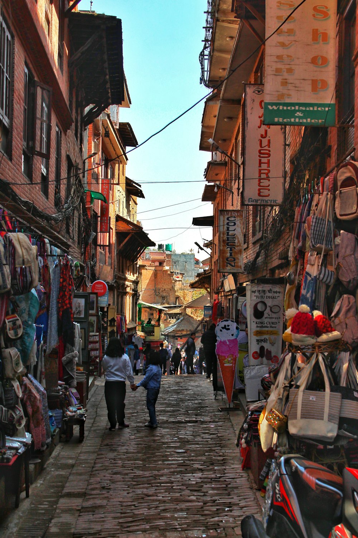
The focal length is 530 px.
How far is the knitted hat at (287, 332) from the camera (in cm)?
553.9
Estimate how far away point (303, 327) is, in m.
4.910
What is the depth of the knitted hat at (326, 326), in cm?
494.5
